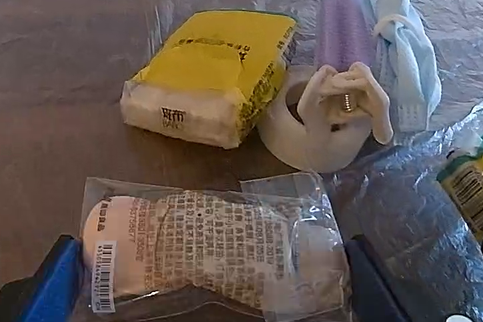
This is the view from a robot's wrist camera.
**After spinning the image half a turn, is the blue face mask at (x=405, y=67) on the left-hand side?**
yes

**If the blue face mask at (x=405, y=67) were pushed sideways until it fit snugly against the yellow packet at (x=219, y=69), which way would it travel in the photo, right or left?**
left

